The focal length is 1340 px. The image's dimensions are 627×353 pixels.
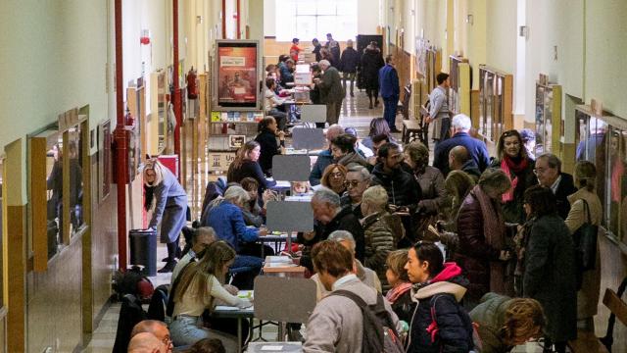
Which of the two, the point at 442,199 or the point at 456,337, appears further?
the point at 442,199

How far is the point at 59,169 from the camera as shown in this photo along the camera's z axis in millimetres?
9859

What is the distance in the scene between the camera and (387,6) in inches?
1850

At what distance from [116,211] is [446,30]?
1242cm

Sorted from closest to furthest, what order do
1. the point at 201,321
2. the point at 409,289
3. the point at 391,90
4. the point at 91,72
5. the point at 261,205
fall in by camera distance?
1. the point at 409,289
2. the point at 201,321
3. the point at 91,72
4. the point at 261,205
5. the point at 391,90

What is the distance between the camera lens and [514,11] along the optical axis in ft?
57.5

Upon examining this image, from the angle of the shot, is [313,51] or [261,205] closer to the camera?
[261,205]

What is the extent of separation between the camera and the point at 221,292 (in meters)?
9.61

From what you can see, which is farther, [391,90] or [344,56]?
[344,56]

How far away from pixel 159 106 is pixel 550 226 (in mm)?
8541

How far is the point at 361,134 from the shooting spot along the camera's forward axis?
28375mm

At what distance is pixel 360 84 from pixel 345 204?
2872 cm

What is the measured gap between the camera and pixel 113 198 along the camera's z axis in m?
13.4

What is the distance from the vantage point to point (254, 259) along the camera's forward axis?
12367 millimetres

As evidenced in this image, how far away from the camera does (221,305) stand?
9.95m

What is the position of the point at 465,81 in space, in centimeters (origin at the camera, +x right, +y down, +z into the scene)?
(239, -149, 2102)

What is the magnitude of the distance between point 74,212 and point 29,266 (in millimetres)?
1954

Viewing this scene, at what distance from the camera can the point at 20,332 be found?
8531 mm

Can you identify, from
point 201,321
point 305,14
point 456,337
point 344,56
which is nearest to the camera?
point 456,337

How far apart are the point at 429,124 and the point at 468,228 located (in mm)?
15403

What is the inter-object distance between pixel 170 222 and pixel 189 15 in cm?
840

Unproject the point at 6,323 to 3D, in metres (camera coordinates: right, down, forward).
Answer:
(-1.91, 0.91, 8.34)

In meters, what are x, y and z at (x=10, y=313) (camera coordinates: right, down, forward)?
(-1.93, 0.87, 8.50)
